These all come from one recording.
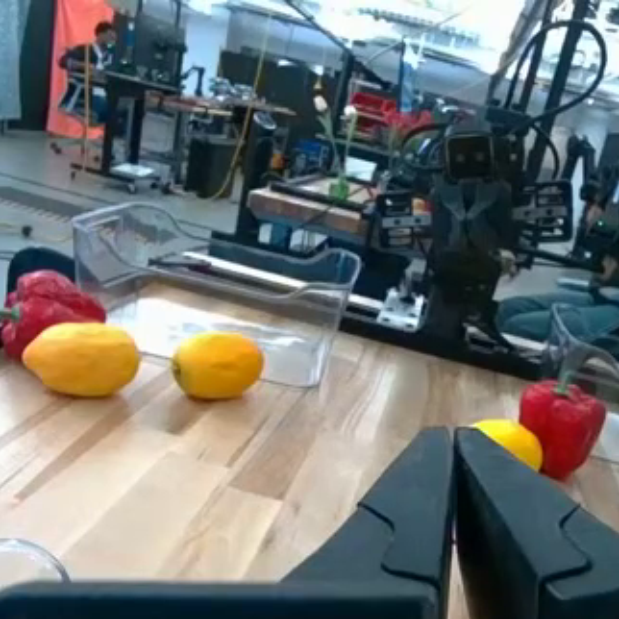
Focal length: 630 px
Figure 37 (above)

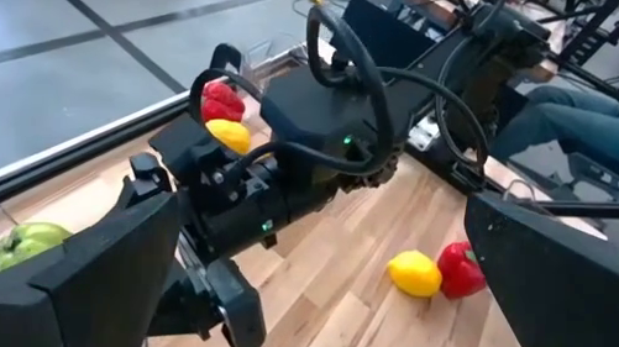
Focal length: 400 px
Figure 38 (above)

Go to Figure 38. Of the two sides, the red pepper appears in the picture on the right.
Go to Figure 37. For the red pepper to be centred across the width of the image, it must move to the left.
